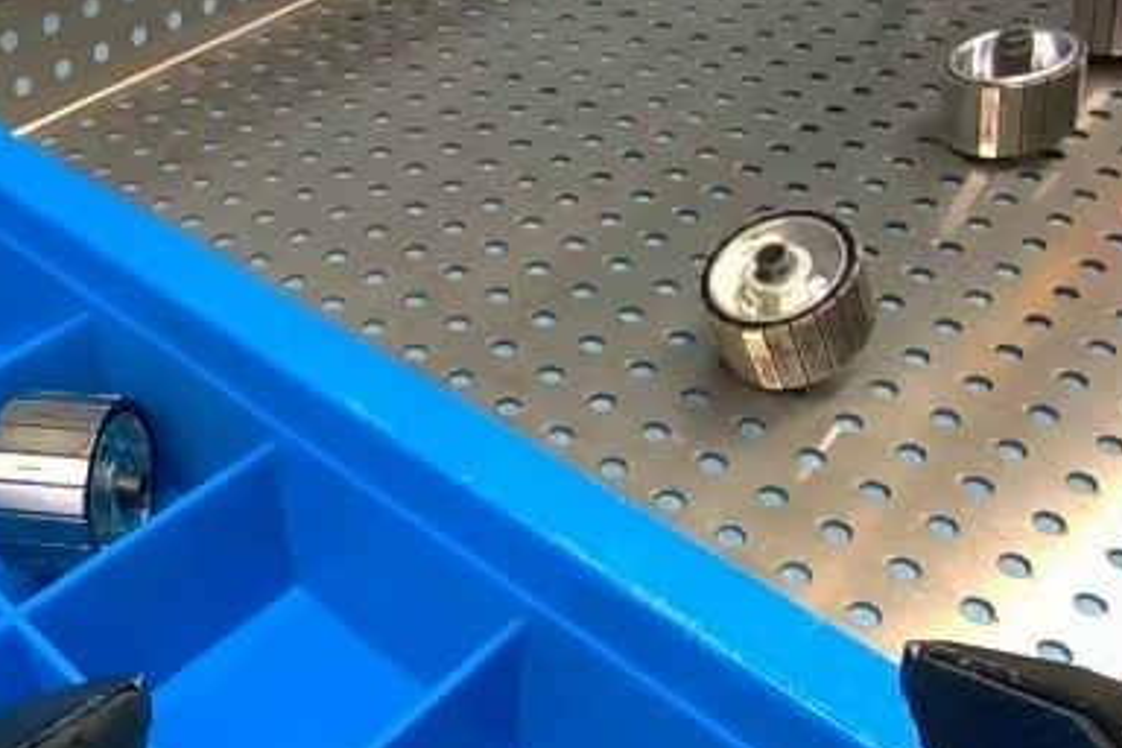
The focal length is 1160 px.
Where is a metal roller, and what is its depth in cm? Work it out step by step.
Position in the image: (787, 296)
Opposite edges: (710, 323), (867, 277)
Size in pixels = sqrt((867 - 710)^2 + (323 - 277)^2) = 164 px
True size ≈ 3.9 cm
Depth = focal length * true size / size in pixels = 1160 * 3.9 / 164 = 27.6 cm
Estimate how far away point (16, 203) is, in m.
0.223
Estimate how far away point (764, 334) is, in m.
0.276
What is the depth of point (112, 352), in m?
0.223
